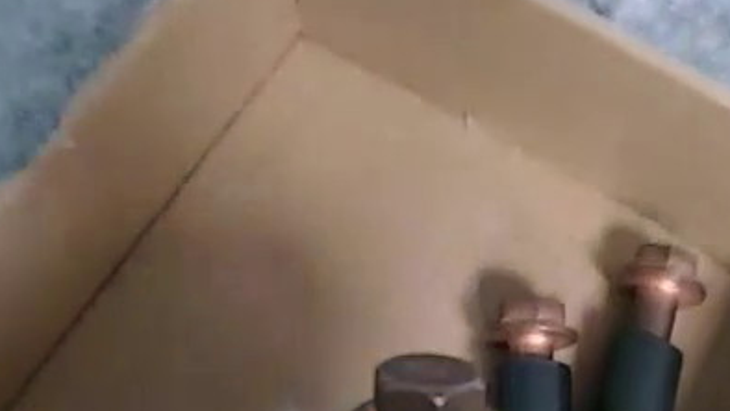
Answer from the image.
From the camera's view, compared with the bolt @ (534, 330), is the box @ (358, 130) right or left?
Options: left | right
left
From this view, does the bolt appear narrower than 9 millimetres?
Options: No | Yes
No
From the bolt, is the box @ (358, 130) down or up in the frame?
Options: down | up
up
